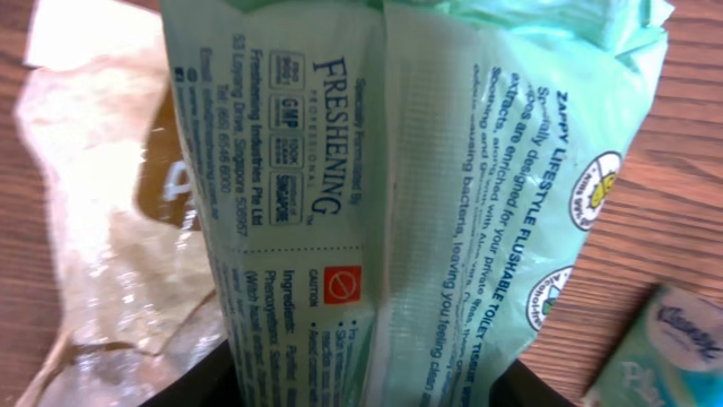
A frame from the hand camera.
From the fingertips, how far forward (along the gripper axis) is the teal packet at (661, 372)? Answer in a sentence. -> Depth-wise, along the approach, the teal packet at (661, 372) lies in front of the fingers by 3.1 cm.
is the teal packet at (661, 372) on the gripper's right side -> yes
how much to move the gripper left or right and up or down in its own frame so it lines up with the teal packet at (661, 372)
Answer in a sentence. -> To line the gripper up with the teal packet at (661, 372) in its own frame, it should move 12.1 cm to the right and 5.3 cm down.
